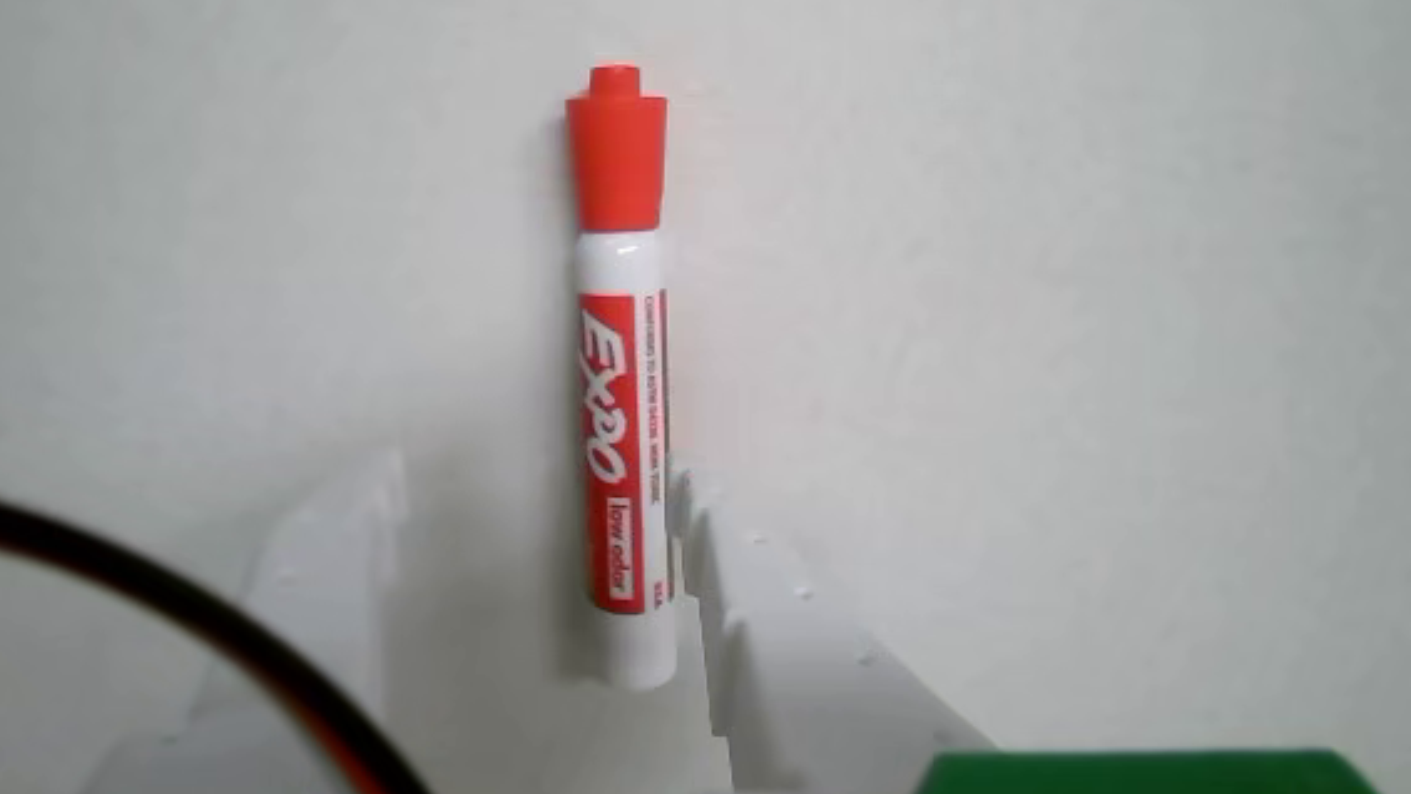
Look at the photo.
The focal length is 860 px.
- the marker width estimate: 1.5 centimeters
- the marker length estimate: 11.3 centimeters
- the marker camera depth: 13.8 centimeters
